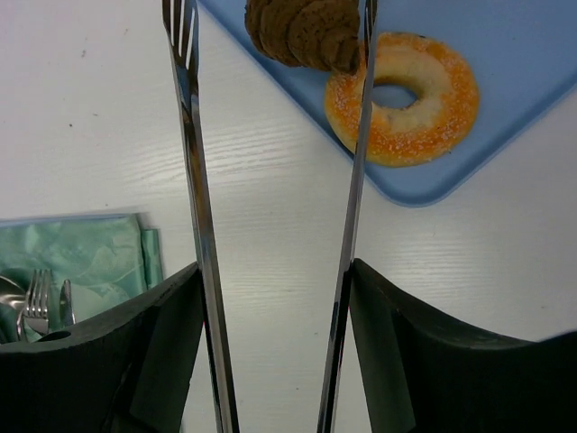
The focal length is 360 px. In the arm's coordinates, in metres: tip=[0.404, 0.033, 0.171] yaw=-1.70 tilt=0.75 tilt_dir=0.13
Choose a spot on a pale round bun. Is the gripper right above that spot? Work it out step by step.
Pale round bun: pixel (413, 134)
Where the gripper would land: (324, 217)
Gap right in the image ~ 0.061 m
Gap up in the image ~ 0.059 m
Image right, in the arm's axes = (cos(yaw), sin(yaw)) = (cos(-1.70), sin(-1.70)) = (-0.129, -0.992)
Image up, in the arm's axes = (-sin(yaw), cos(yaw)) = (0.992, -0.129)
Move = gap right * image right + gap up * image up = 0.061 * (-0.129, -0.992) + 0.059 * (0.992, -0.129) = (0.051, -0.068) m
Target = tip + move = (0.404, 0.033) + (0.051, -0.068) = (0.455, -0.035) m
Length of the move = sqrt(0.051**2 + (-0.068)**2) = 0.085 m
Lined up (within 0.02 m)? 0.085 >= 0.02, so no
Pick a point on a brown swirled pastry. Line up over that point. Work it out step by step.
Brown swirled pastry: pixel (311, 33)
Where the gripper would land: (324, 217)
Gap right in the image ~ 0.002 m
Gap up in the image ~ 0.113 m
Image right, in the arm's axes = (cos(yaw), sin(yaw)) = (cos(-1.70), sin(-1.70)) = (-0.129, -0.992)
Image up, in the arm's axes = (-sin(yaw), cos(yaw)) = (0.992, -0.129)
Move = gap right * image right + gap up * image up = 0.002 * (-0.129, -0.992) + 0.113 * (0.992, -0.129) = (0.112, -0.017) m
Target = tip + move = (0.404, 0.033) + (0.112, -0.017) = (0.516, 0.016) m
Length of the move = sqrt(0.112**2 + (-0.017)**2) = 0.113 m
Lined up before the move (within 0.02 m)? 0.113 >= 0.02, so no
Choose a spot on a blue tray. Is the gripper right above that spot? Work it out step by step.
Blue tray: pixel (517, 44)
Where the gripper would land: (324, 217)
Gap right in the image ~ 0.128 m
Gap up in the image ~ 0.117 m
Image right, in the arm's axes = (cos(yaw), sin(yaw)) = (cos(-1.70), sin(-1.70)) = (-0.129, -0.992)
Image up, in the arm's axes = (-sin(yaw), cos(yaw)) = (0.992, -0.129)
Move = gap right * image right + gap up * image up = 0.128 * (-0.129, -0.992) + 0.117 * (0.992, -0.129) = (0.100, -0.142) m
Target = tip + move = (0.404, 0.033) + (0.100, -0.142) = (0.504, -0.109) m
Length of the move = sqrt(0.100**2 + (-0.142)**2) = 0.174 m
Lined up (within 0.02 m)? 0.174 >= 0.02, so no
